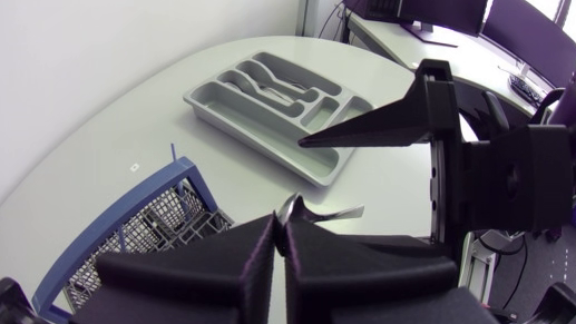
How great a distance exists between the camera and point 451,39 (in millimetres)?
1173

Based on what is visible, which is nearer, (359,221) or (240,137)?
(359,221)

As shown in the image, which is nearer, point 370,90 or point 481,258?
point 481,258

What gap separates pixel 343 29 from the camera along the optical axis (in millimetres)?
1331

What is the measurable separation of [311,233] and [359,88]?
26.58 inches

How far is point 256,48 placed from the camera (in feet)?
2.568

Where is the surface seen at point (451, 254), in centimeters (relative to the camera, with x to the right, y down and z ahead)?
(9.1, 5.2, 11.3)

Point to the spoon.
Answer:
(348, 213)

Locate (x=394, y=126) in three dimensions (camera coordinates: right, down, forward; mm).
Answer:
(58, -19, 127)

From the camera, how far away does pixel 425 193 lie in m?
0.462

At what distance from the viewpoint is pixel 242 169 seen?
1.517 ft

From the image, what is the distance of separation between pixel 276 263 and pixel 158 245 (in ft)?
0.592

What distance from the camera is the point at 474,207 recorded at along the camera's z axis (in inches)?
4.10

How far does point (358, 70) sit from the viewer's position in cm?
74.3

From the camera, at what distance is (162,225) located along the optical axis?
256 millimetres

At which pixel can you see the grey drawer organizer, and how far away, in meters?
[271, 88], 0.619 meters

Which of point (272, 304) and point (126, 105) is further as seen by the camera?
point (126, 105)

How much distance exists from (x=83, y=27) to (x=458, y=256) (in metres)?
0.740

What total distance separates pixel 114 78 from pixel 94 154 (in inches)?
9.35
